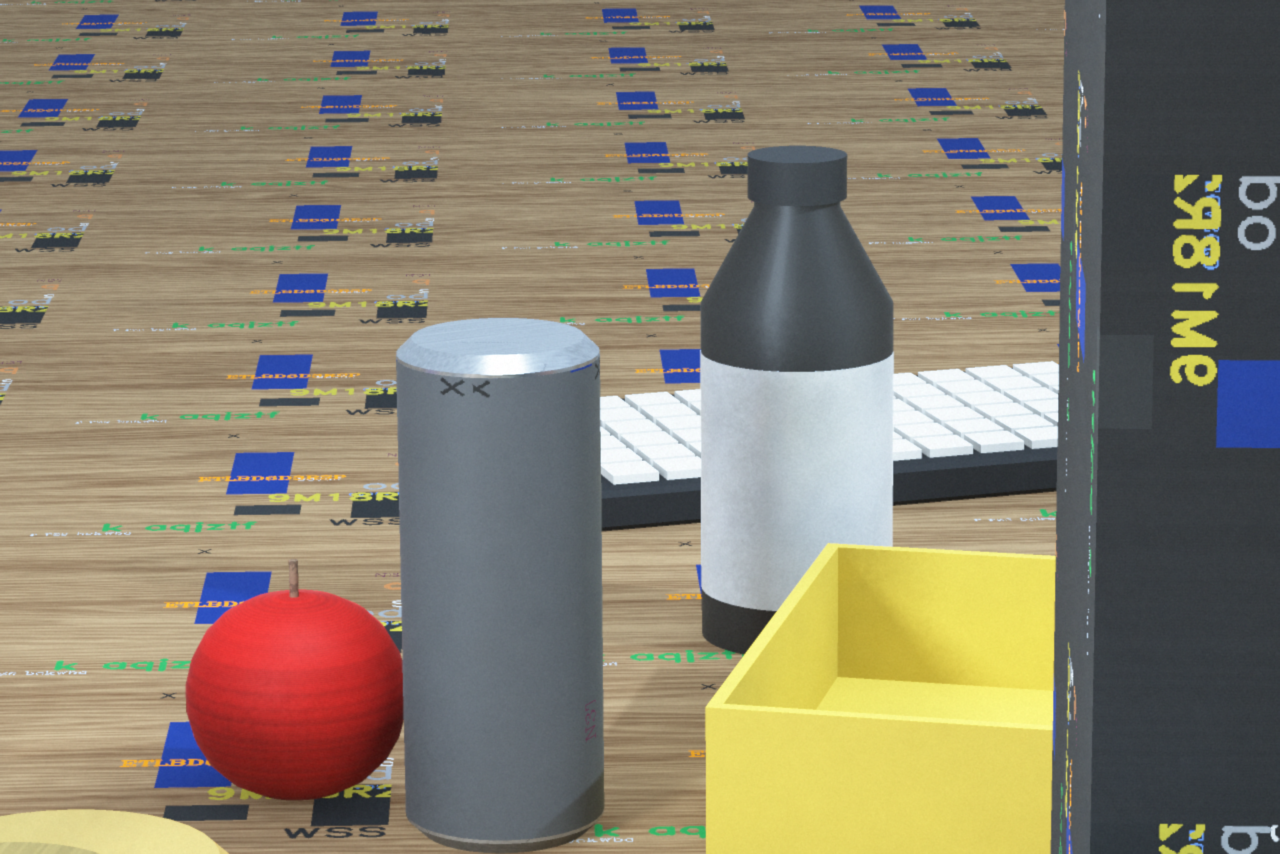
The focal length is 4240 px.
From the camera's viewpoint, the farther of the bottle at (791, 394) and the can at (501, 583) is the bottle.
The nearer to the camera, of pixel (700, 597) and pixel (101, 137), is pixel (700, 597).
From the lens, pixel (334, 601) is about 3.8 feet away.
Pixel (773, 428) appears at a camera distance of 4.1 feet.
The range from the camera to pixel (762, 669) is 3.8 feet.
